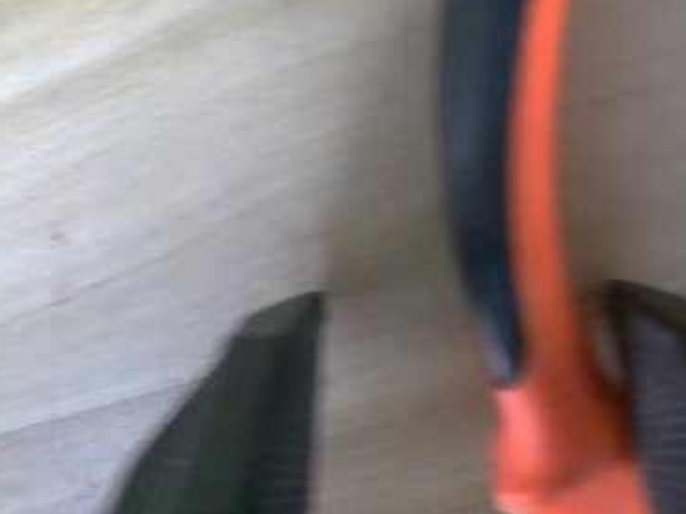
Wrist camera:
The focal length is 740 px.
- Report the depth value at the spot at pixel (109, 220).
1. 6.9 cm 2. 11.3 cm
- 2
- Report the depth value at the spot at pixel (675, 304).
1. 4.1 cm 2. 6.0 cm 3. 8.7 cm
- 3
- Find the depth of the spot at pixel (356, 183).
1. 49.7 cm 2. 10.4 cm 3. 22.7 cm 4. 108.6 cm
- 2
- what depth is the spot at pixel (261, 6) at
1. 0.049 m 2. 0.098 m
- 2
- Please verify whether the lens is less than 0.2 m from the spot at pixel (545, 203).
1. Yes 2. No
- 1
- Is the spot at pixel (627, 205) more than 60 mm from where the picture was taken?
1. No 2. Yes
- 2
